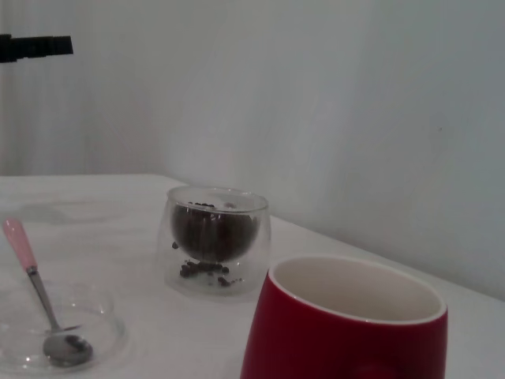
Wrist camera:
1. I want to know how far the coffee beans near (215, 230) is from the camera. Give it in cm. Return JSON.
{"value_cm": 37.7}
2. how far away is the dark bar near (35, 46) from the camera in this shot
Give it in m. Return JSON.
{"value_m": 0.486}
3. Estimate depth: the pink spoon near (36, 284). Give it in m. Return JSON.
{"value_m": 0.337}
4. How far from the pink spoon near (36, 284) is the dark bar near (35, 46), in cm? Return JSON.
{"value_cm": 26.7}
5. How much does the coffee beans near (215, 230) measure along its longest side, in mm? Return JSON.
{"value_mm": 66}
